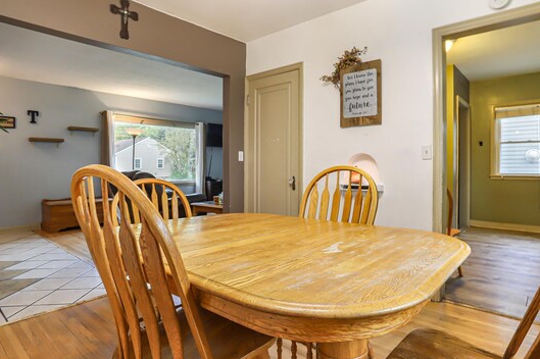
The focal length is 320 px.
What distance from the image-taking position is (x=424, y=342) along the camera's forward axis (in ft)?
3.14

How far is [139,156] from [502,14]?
6.22m

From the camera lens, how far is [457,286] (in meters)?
2.61

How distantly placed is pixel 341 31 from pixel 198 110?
5326 millimetres

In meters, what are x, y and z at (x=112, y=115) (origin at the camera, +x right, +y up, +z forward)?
(-2.85, 1.16, 5.90)

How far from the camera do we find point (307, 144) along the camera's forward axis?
3.07 meters

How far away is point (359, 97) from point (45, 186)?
522 cm

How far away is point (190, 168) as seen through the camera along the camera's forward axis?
24.8 feet

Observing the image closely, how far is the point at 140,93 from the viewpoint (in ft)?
20.0

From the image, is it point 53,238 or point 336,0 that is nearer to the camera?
point 336,0

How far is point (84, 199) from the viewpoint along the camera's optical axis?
90 cm

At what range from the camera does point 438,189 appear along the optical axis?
230 cm

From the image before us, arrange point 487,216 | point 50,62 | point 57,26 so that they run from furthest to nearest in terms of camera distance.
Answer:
point 487,216 > point 50,62 > point 57,26

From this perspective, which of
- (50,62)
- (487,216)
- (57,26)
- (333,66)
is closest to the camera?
(57,26)

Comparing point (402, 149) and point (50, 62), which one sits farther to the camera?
point (50, 62)

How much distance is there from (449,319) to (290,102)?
228cm

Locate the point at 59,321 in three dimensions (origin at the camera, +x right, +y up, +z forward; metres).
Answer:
(-1.37, -0.93, 2.12)

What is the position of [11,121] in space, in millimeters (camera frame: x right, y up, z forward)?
(-3920, 878, 4977)

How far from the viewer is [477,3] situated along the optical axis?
7.06ft

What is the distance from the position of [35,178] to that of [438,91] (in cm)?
583

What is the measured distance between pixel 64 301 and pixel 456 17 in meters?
3.55

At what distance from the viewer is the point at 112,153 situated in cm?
593

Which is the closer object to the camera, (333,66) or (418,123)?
(418,123)
